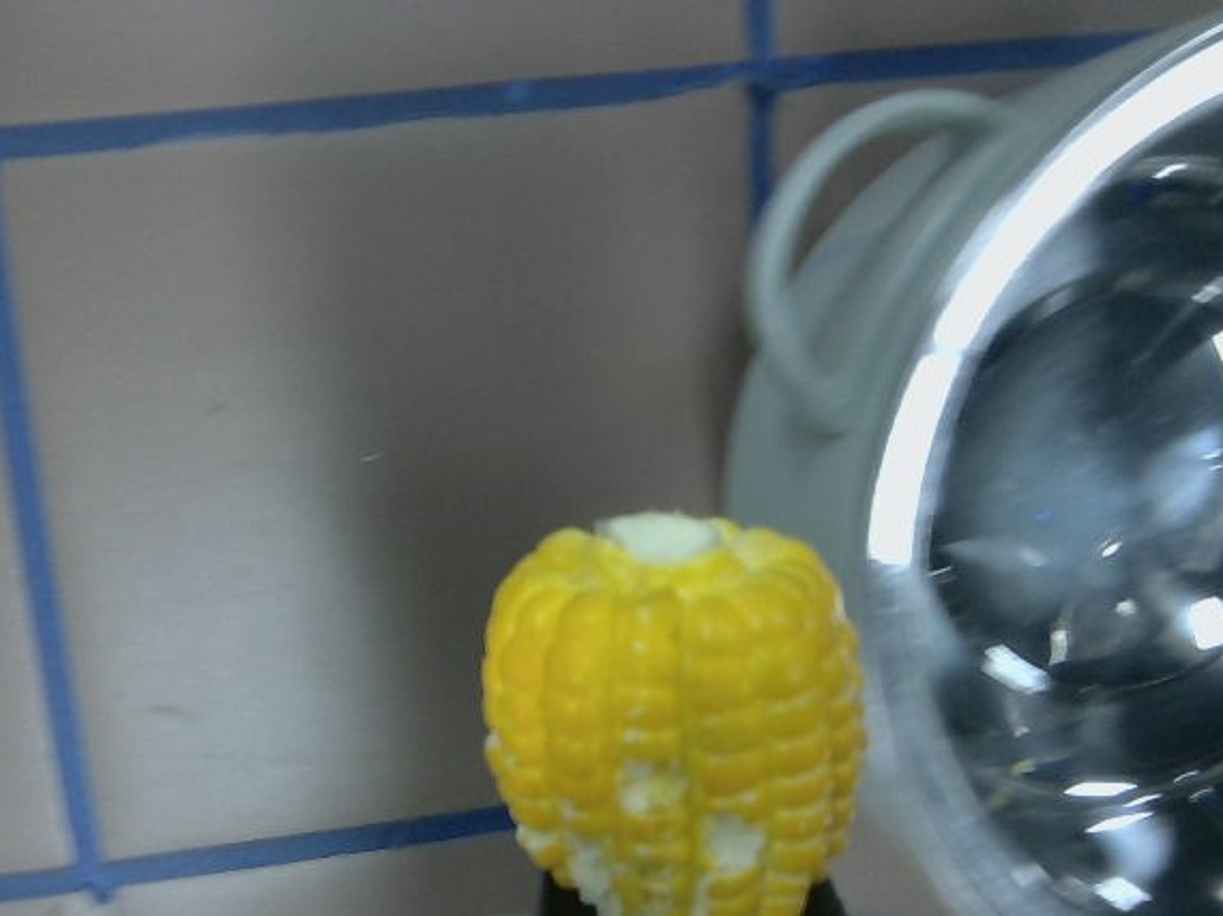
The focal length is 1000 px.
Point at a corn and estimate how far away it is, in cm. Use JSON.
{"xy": [676, 732], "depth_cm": 12.1}
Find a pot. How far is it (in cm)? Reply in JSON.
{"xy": [1063, 539], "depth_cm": 33.1}
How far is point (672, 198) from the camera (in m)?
0.323
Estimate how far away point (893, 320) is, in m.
0.211
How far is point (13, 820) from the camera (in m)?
0.336
